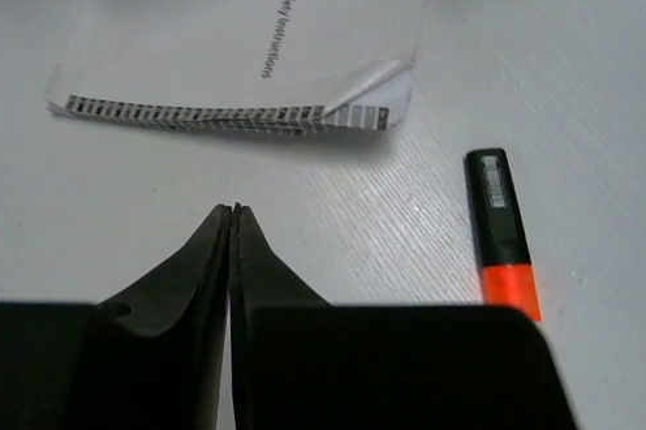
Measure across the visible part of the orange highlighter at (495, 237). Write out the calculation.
Real size ≈ 2.7 cm
Edge pixels: (475, 241), (523, 232)
Size in pixels = √((523 − 475)² + (241 − 232)²) = 49 px
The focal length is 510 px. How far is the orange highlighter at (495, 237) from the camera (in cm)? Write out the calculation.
Distance = focal length × real size ÷ size in pixels = 510 × 2.7 ÷ 49 = 28.1 cm
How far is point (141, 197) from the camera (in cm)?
35.7
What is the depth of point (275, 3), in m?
0.376
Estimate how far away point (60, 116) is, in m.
0.384
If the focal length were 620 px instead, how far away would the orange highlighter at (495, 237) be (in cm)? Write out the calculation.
Distance = focal length × real size ÷ size in pixels = 620 × 2.7 ÷ 49 = 34.2 cm
